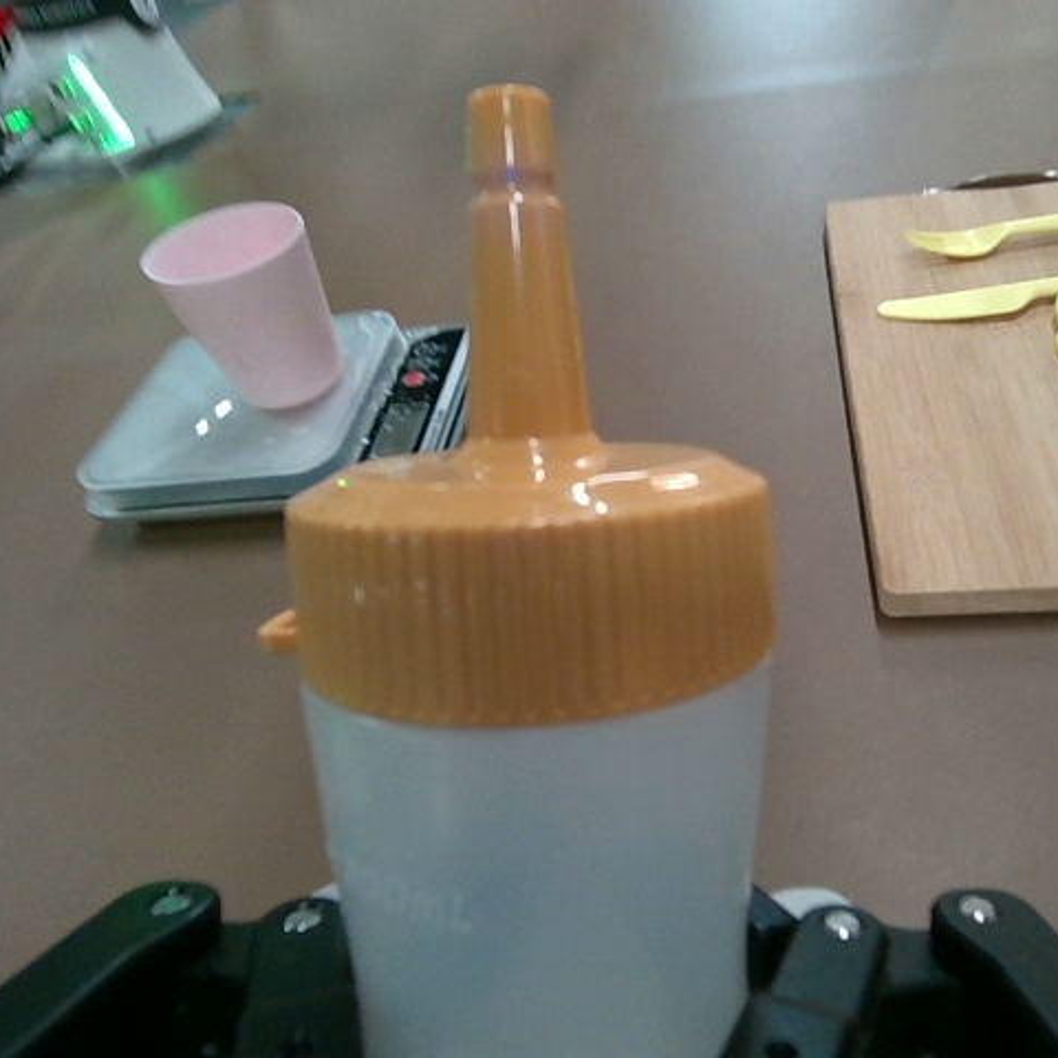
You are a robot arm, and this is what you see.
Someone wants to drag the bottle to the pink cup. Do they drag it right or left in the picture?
left

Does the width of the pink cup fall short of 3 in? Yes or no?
Yes

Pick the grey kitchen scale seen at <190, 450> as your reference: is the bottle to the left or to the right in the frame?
right

